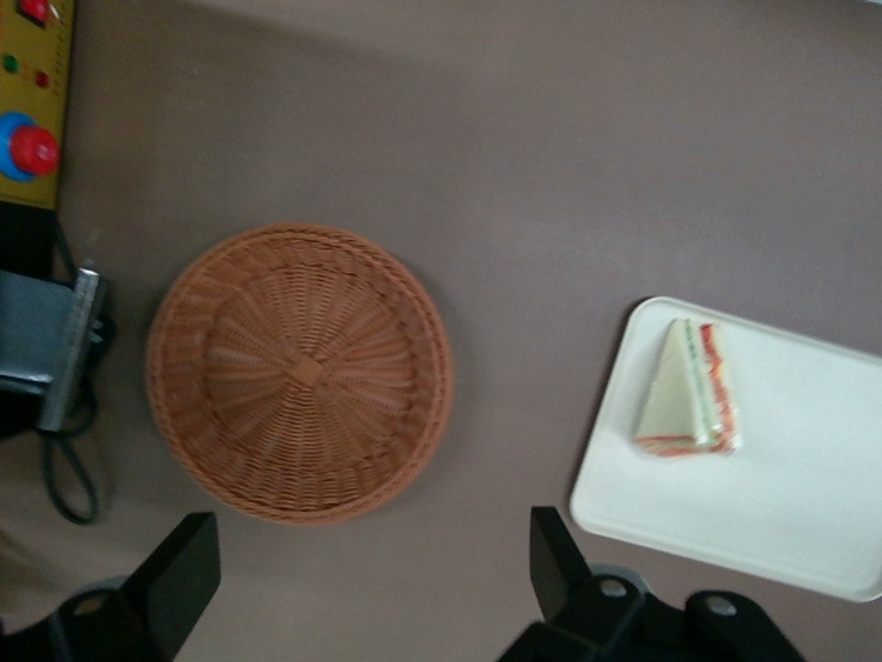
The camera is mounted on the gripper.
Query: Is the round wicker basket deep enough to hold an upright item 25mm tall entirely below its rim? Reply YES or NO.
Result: YES.
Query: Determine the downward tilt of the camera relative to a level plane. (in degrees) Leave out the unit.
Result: 85
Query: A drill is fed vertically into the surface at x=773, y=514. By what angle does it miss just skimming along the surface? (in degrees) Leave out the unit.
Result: 90
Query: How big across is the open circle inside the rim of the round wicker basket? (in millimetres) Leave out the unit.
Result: 276
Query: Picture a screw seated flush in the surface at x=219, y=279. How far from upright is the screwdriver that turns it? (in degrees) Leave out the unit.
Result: 61
